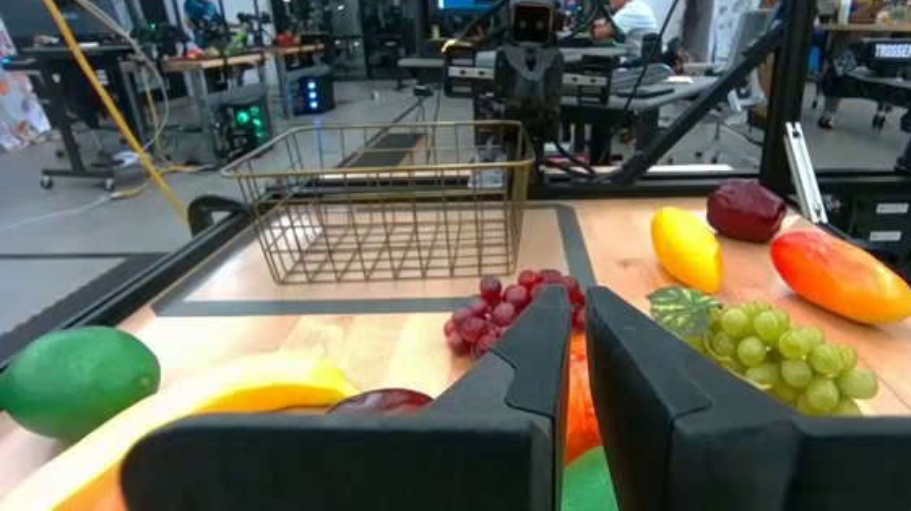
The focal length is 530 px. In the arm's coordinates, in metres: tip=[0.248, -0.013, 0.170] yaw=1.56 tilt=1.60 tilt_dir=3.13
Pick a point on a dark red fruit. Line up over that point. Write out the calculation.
Dark red fruit: pixel (489, 284)
Spot straight below the gripper: below the image
Gap right in the image: about -0.040 m
Gap up in the image: about 0.282 m
Image right, in the arm's axes = (cos(yaw), sin(yaw)) = (cos(1.56), sin(1.56)) = (0.011, 1.000)
Image up, in the arm's axes = (-sin(yaw), cos(yaw)) = (-1.000, 0.011)
Move = gap right * image right + gap up * image up = -0.040 * (0.011, 1.000) + 0.282 * (-1.000, 0.011) = (-0.282, -0.037) m
New position = tip + move = (0.248, -0.013) + (-0.282, -0.037) = (-0.034, -0.050) m
Distance to move = sqrt((-0.282)^2 + (-0.037)^2) = 0.284 m
Lined up before moving (within 0.02 m)? 0.284 >= 0.02, so no
